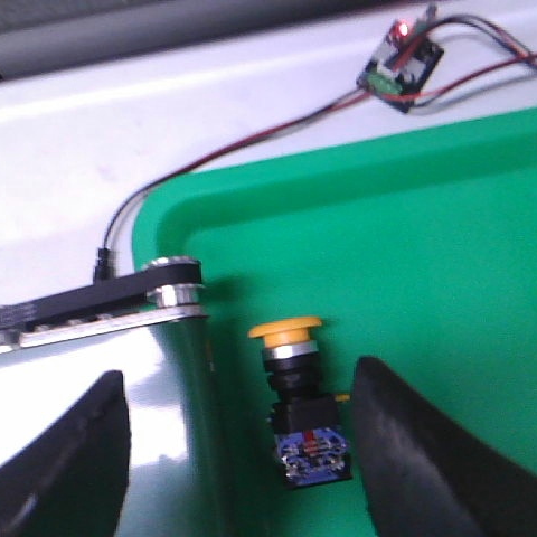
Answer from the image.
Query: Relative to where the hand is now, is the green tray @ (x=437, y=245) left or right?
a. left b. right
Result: b
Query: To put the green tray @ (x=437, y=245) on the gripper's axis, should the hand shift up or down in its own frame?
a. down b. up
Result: a
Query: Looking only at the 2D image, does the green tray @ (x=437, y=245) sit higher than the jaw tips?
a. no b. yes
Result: b
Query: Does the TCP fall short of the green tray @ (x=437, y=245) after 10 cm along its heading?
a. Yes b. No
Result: a
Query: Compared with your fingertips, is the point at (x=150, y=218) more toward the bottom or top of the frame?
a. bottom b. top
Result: b
